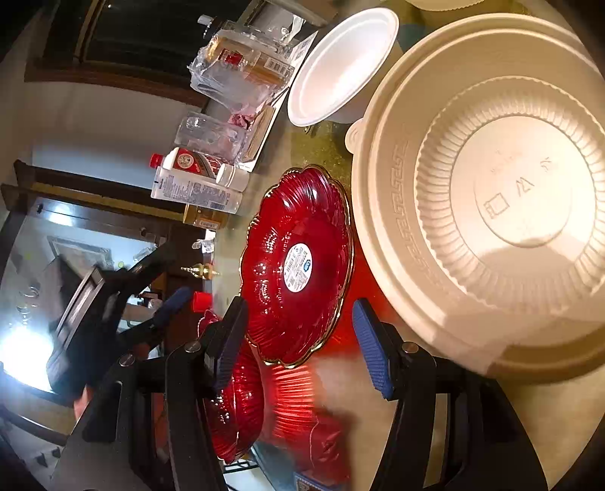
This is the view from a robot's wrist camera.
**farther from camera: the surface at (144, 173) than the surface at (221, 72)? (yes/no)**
Yes

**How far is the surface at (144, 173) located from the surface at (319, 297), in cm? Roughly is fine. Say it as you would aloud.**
One hundred ninety-four centimetres

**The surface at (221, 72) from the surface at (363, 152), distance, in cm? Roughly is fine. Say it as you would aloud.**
Thirty-nine centimetres

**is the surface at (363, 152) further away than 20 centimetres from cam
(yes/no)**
No

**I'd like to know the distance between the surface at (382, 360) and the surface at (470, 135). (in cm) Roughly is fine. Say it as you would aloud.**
Twelve centimetres

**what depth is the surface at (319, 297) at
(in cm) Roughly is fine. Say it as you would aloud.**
Eighteen centimetres

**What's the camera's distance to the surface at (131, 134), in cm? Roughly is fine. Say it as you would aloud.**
One hundred twenty-one centimetres

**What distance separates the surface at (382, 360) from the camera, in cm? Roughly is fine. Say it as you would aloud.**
Seven centimetres

